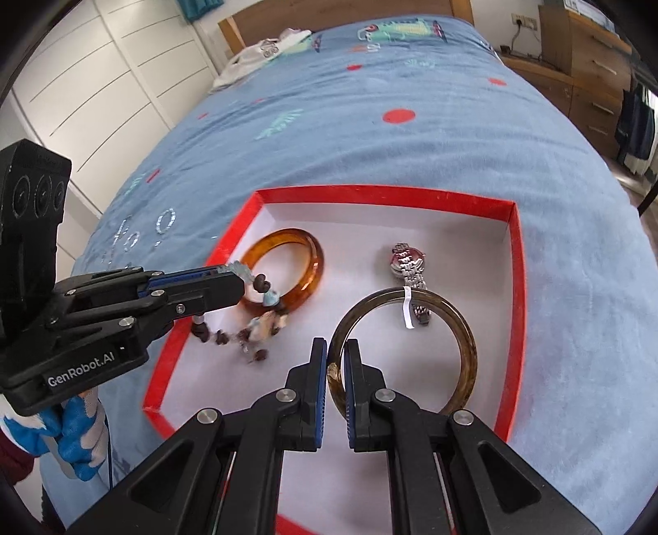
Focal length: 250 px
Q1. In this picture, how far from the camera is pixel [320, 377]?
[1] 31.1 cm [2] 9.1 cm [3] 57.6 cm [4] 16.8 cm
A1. [2]

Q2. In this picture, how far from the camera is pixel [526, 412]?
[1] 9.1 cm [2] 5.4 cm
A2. [1]

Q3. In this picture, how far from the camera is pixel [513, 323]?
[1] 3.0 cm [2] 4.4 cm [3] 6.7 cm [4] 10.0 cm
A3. [4]

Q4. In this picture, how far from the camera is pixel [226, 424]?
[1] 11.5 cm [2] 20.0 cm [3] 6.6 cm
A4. [3]

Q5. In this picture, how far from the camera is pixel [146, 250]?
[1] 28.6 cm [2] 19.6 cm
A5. [1]

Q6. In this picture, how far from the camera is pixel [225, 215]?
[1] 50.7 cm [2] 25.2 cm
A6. [2]

